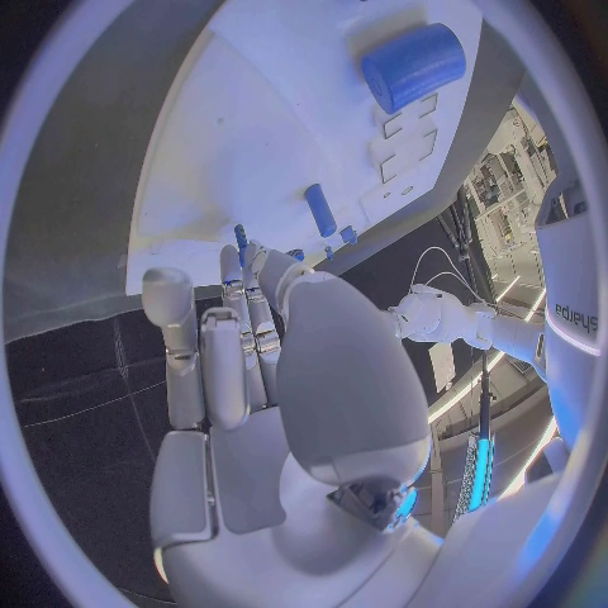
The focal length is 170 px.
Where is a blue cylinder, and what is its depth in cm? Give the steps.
Location: (316, 196)
Opposite edges: (311, 187), (330, 235)
Size in the image = √((330 - 311)² + (235 - 187)²) = 52 px
Real size ≈ 4.1 cm
Depth = focal length × real size / size in the image = 170 × 4.1 / 52 = 13.4 cm
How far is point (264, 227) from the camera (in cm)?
18.1
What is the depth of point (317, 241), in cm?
29.3
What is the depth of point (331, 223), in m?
0.136
